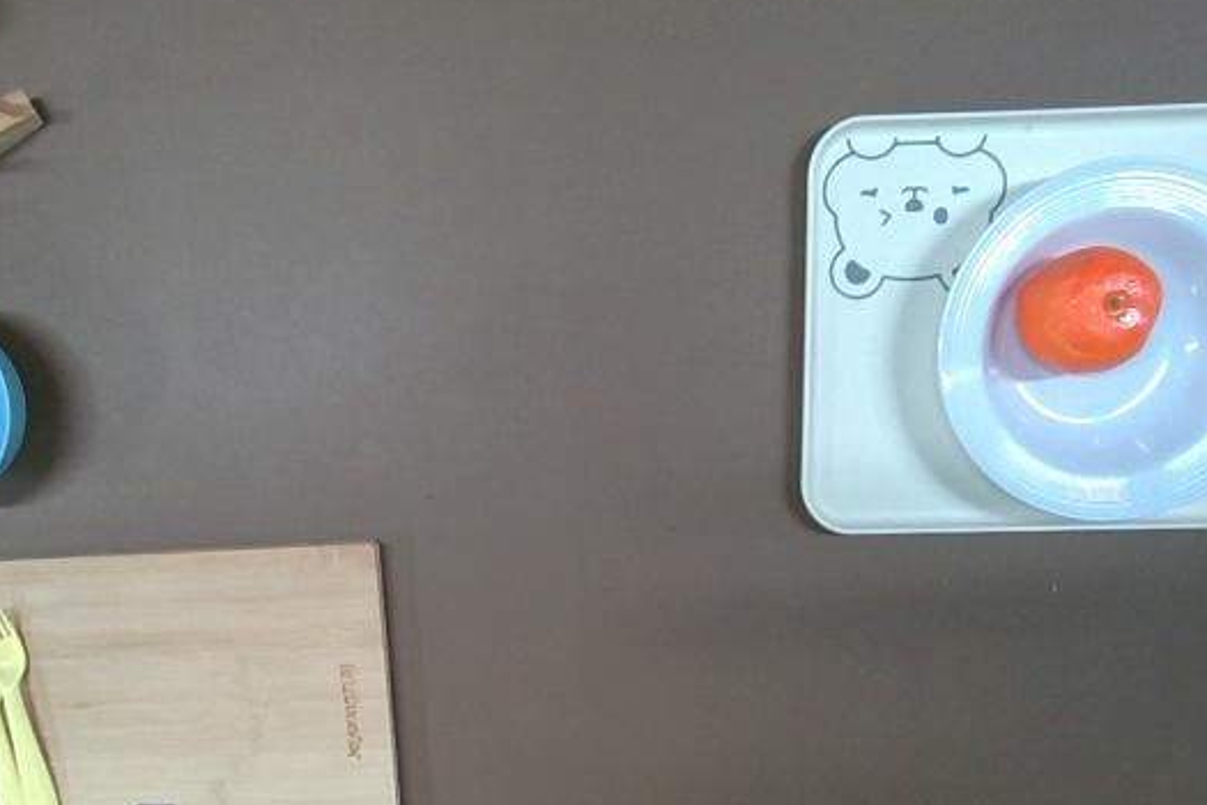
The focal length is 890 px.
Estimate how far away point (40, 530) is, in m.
0.633
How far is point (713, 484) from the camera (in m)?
0.605
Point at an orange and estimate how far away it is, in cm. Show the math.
Pixel: (1086, 307)
Opposite edges: (1088, 249), (1088, 371)
Size in the image = 371 - 249 = 122 px
Real size ≈ 7.3 cm
Distance from the camera = focal length * real size / size in the image = 890 * 7.3 / 122 = 53.3 cm
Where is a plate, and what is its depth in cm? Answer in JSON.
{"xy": [1077, 435], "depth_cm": 58.5}
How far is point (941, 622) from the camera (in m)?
0.609
